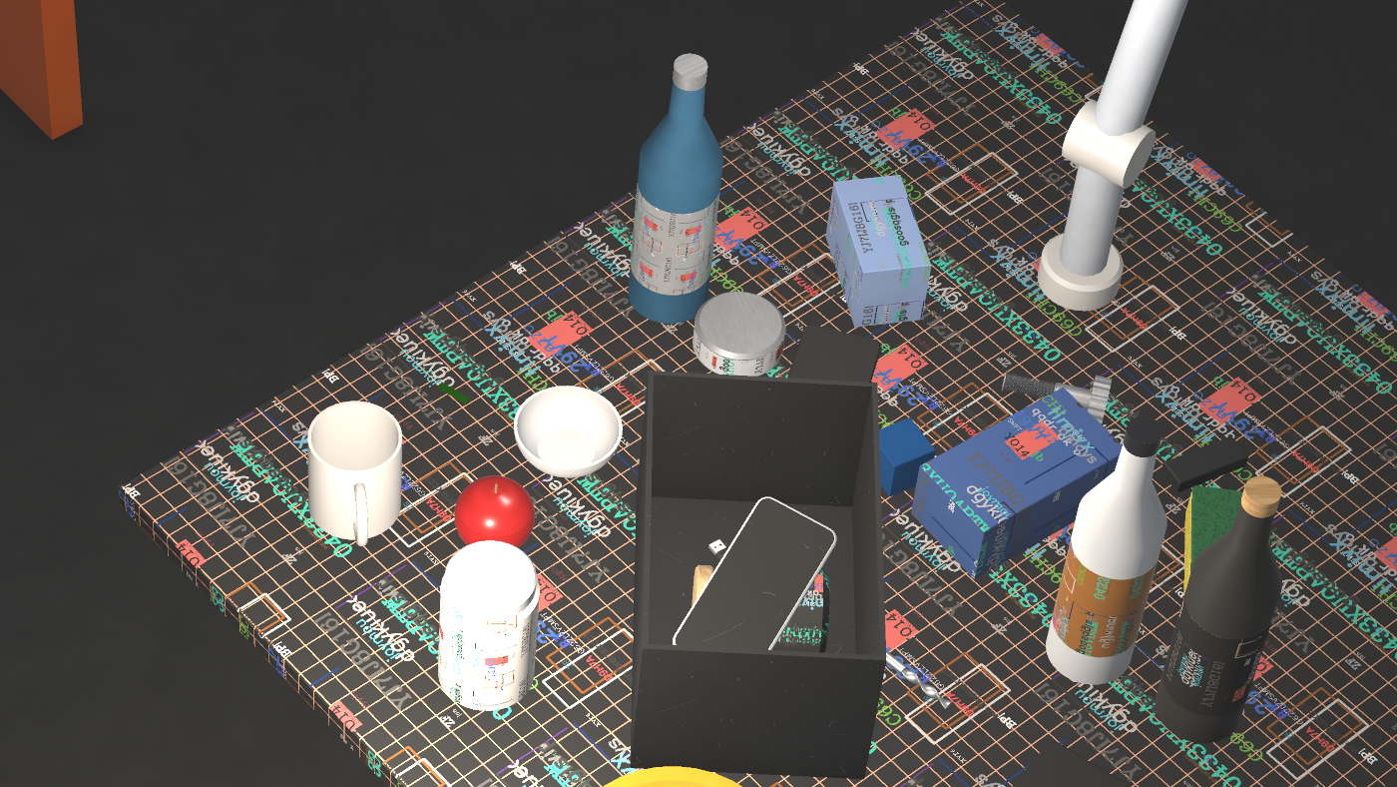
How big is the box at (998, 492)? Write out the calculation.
True size: about 18.5 cm
Edges: (930, 532), (1106, 431)
Size in pixels = sqrt((1106 - 930)^2 + (532 - 431)^2) = 203 px
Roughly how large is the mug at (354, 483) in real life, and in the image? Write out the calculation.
True size: about 12.2 cm
Edges: (354, 401), (354, 539)
Size in pixels = 539 - 401 = 138 px
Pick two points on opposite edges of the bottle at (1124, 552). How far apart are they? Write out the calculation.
True size: about 7.4 cm
Edges: (1071, 539), (1156, 560)
Size in pixels = sqrt((1156 - 1071)^2 + (560 - 539)^2) = 88 px
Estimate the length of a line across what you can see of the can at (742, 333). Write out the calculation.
True size: about 8.4 cm
Edges: (694, 331), (785, 335)
Size in pixels = sqrt((785 - 694)^2 + (335 - 331)^2) = 91 px
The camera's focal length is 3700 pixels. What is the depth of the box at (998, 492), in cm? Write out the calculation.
Distance from the camera = focal length * true size / size in pixels = 3700 * 18.5 / 203 = 337.2 cm
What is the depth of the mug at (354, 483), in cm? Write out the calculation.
Distance from the camera = focal length * true size / size in pixels = 3700 * 12.2 / 138 = 327.1 cm
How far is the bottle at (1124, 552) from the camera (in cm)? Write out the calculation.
Distance from the camera = focal length * true size / size in pixels = 3700 * 7.4 / 88 = 311.1 cm
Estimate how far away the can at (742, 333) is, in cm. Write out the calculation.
Distance from the camera = focal length * true size / size in pixels = 3700 * 8.4 / 91 = 341.5 cm
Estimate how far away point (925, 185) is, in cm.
362.1
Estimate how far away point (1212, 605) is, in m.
3.071
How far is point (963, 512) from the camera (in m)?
3.269
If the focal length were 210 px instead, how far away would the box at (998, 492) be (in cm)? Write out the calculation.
Distance from the camera = focal length * true size / size in pixels = 210 * 18.5 / 203 = 19.1 cm
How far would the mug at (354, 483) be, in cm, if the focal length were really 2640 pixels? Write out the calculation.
Distance from the camera = focal length * true size / size in pixels = 2640 * 12.2 / 138 = 233.4 cm
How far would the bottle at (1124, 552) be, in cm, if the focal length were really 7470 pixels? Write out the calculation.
Distance from the camera = focal length * true size / size in pixels = 7470 * 7.4 / 88 = 628.2 cm
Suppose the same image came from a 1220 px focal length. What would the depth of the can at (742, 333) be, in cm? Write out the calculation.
Distance from the camera = focal length * true size / size in pixels = 1220 * 8.4 / 91 = 112.6 cm
